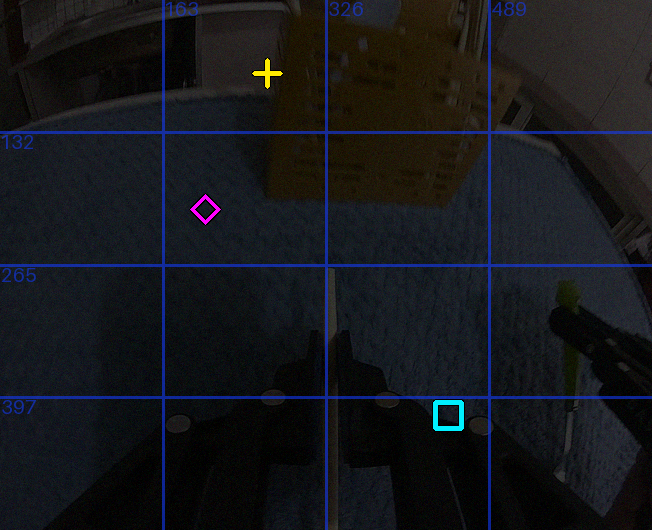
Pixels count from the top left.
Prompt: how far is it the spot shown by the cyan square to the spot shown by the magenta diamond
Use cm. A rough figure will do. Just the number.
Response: 20

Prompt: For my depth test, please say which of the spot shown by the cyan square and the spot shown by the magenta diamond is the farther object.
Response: spot shown by the magenta diamond

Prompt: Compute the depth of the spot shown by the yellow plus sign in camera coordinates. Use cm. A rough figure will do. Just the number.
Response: 92

